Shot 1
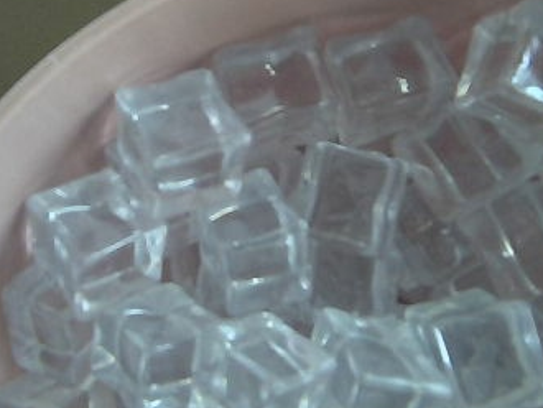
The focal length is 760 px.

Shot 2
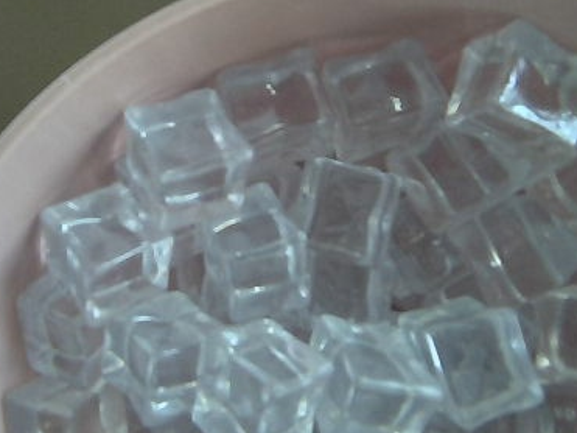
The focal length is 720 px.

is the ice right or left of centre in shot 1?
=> Left.
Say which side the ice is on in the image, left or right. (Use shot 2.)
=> Left.
